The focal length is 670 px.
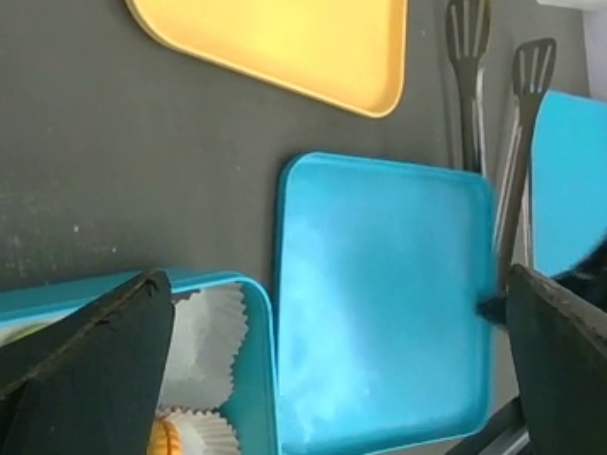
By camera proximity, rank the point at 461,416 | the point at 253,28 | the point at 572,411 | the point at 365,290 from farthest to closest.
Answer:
the point at 461,416
the point at 365,290
the point at 253,28
the point at 572,411

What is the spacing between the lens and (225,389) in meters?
0.322

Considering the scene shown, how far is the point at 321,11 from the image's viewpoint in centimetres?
41.4

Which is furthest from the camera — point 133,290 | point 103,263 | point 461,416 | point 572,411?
point 461,416

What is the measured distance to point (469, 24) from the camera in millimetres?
511

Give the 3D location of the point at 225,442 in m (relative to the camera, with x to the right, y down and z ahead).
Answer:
(-0.037, 0.102, 0.322)

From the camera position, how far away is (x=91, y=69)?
0.994 ft

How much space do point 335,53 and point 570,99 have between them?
13.72 inches

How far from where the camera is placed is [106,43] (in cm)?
30.8

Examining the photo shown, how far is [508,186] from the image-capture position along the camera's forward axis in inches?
22.97

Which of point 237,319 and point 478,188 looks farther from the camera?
point 478,188

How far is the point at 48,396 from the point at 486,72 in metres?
0.548

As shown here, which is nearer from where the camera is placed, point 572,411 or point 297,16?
point 572,411

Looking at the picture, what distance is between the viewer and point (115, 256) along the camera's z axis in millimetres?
313

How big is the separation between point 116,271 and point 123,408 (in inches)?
7.87

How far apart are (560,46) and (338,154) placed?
40.1cm

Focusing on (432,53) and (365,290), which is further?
(432,53)

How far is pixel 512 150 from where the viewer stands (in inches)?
23.21

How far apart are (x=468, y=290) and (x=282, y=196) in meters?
0.180

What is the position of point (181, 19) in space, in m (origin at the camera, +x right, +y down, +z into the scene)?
(-0.062, -0.106, 0.337)

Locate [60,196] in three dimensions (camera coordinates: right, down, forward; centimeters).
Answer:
(-10.5, -1.4, 29.3)

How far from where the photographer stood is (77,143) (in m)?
0.299

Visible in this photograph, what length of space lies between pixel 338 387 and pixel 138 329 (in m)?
0.304
